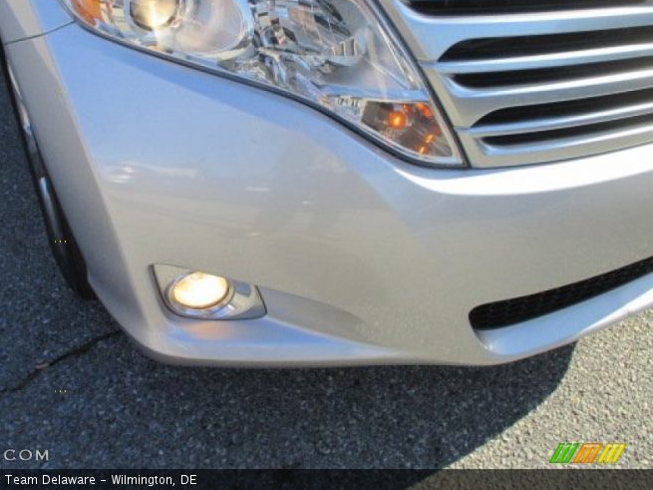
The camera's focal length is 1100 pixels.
measured distance the headlight lens at column 257, row 37 to the spot at column 398, row 192 (feet) ... 1
Distance (the spot at column 333, row 319, the headlight bulb at column 154, row 5) (feet) ... 2
